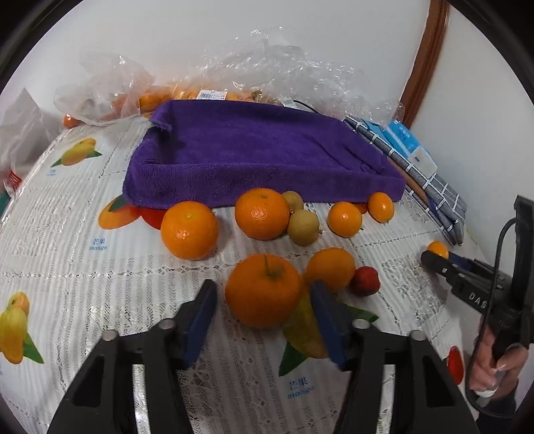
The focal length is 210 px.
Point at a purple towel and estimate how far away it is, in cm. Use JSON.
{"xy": [254, 150], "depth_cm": 24.4}
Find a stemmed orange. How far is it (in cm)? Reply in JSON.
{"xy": [263, 289], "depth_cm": 9.7}
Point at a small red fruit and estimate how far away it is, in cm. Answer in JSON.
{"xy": [364, 280], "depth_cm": 13.5}
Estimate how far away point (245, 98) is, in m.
0.337
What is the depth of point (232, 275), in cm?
10.8
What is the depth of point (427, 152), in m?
0.304
